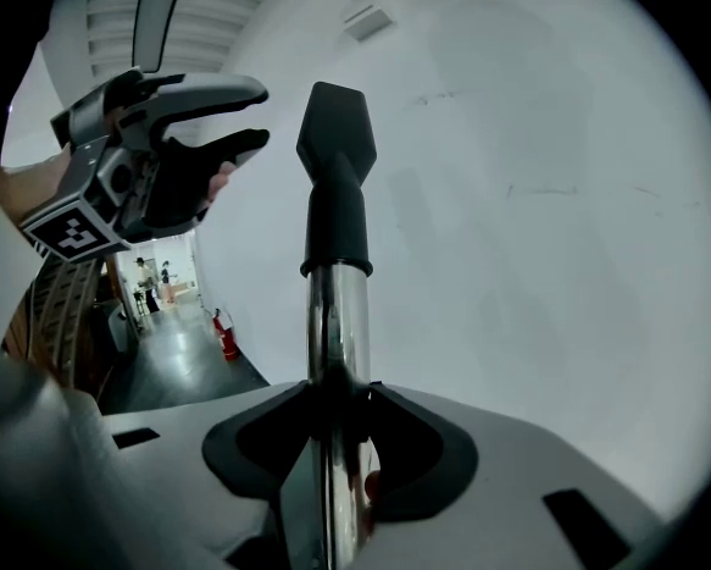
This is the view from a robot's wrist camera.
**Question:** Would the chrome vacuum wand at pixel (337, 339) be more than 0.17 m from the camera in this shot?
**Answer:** No.

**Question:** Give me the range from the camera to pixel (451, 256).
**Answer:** 0.241 m.

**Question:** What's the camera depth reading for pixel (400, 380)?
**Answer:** 0.336 m.

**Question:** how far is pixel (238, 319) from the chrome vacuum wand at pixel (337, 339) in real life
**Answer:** 1.289 m.

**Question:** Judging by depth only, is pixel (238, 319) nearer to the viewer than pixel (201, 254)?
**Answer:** Yes.

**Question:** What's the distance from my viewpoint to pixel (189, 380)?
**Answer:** 1.083 m.

